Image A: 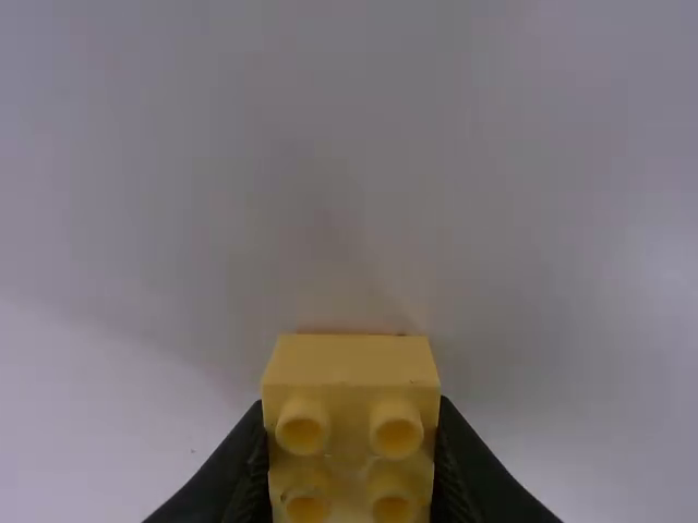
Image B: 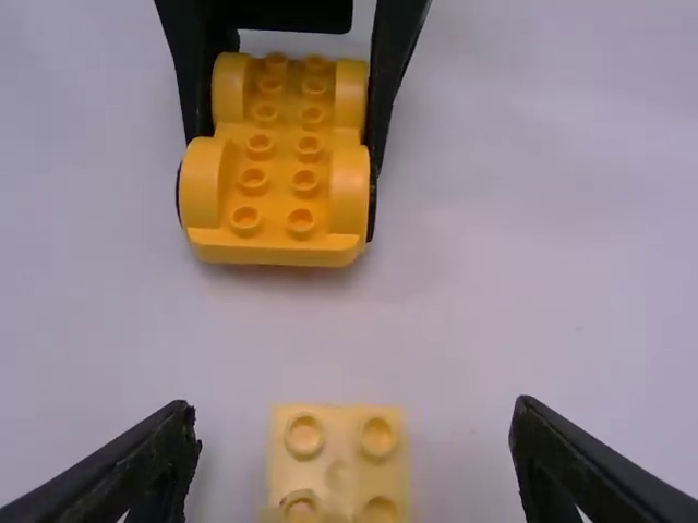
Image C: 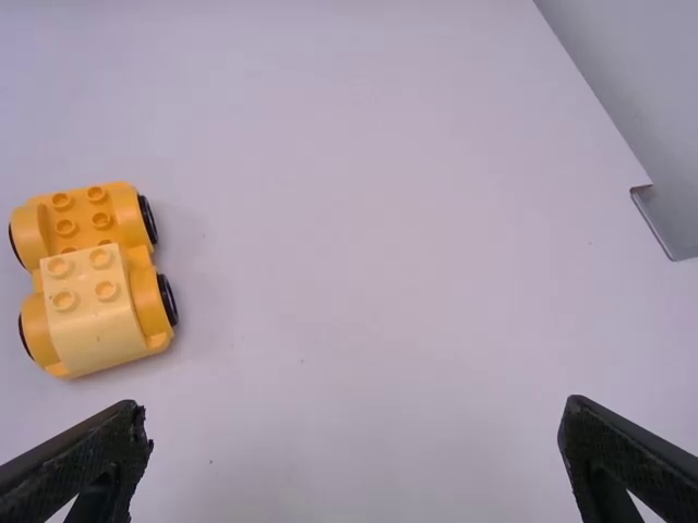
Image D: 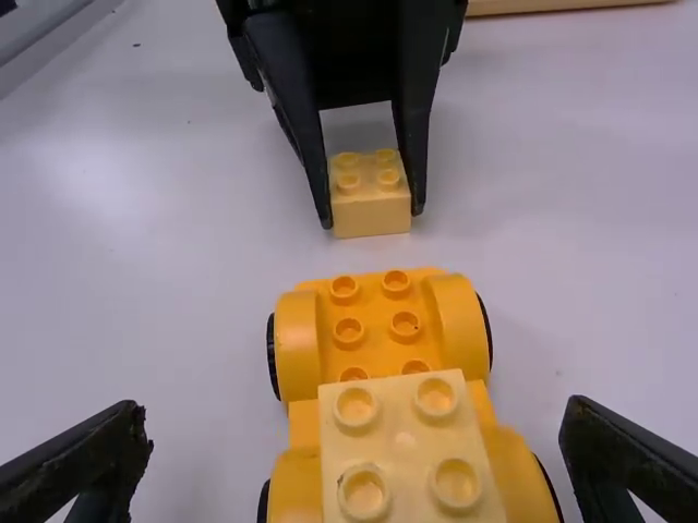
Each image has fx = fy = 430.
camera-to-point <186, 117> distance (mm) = 271
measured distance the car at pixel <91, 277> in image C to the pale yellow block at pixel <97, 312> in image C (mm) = 16
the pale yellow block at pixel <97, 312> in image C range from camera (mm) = 177
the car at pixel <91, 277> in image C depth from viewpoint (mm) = 182
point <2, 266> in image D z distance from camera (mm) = 187
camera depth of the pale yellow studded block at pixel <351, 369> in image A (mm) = 76
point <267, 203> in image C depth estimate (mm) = 260
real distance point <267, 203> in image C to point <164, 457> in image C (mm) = 147
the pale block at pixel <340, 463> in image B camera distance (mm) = 94
